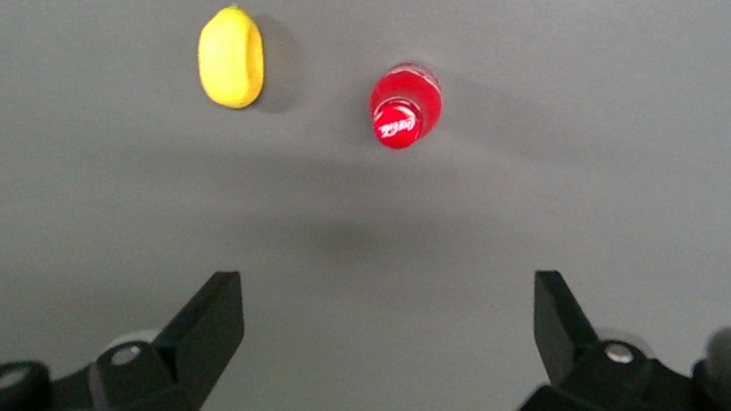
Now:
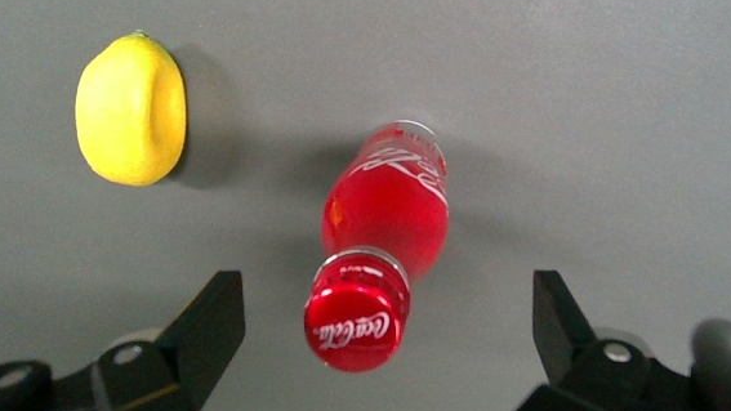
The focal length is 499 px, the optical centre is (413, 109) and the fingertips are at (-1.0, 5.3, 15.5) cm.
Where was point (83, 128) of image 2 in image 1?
[204, 67]
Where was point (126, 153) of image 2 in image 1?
[233, 83]
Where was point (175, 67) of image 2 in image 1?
[257, 29]
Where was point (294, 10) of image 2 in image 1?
out of view
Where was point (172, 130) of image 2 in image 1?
[257, 70]
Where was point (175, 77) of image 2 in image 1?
[257, 35]
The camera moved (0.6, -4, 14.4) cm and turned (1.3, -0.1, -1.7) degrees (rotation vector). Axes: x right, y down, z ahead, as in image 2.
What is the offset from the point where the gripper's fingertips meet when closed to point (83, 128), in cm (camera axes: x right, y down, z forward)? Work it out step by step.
In image 1: (204, 67)
Lens distortion: small
Without the rotation = (204, 67) rotated by (-1.3, 0.1, 1.7) degrees = (207, 72)
Shift in x = 207 − 83 = 124 px
Pixels from centre = 207 − 413 = -206 px
Depth = (focal length × move right − pixels from centre × move ahead) ÷ shift = (499 × 0.6 − (-206) × 14.4) ÷ 124 = (299.4 − (-2966.4)) ÷ 124 = 3265.8 ÷ 124 = 26.3 cm
Right of the camera ≈ -17.6 cm
Down from the camera ≈ 1.0 cm
From the fingertips = (right, down, depth) − fingertips = (-17.6, 1.0, 26.3) − (-1.0, 5.3, 15.5) = (-16.6, -4.3, 10.8) cm
Would closing now pinch that exact spot? no
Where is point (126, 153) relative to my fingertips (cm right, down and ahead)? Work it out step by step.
In image 1: (233, 83)
Lens distortion: small
Without the rotation = (233, 83) rotated by (-1.3, 0.1, 1.7) degrees = (235, 89)
Shift in x = 235 − 126 = 109 px
Pixels from centre = 235 − 413 = -178 px
Depth = (focal length × move right − pixels from centre × move ahead) ÷ shift = (499 × 0.6 − (-178) × 14.4) ÷ 109 = (299.4 − (-2563.2)) ÷ 109 = 2862.6 ÷ 109 = 26.3 cm
Right of the camera = (x − centre x) × depth ÷ focal length = (126 − 413) × 26.3 ÷ 499 = -15.1 cm
Down from the camera = (y − centre y) × depth ÷ focal length = (153 − 109) × 26.3 ÷ 499 = 2.3 cm
From the fingertips = (right, down, depth) − fingertips = (-15.1, 2.3, 26.3) − (-1.0, 5.3, 15.5) = (-14.1, -3.0, 10.8) cm
Would closing now pinch that exact spot? no
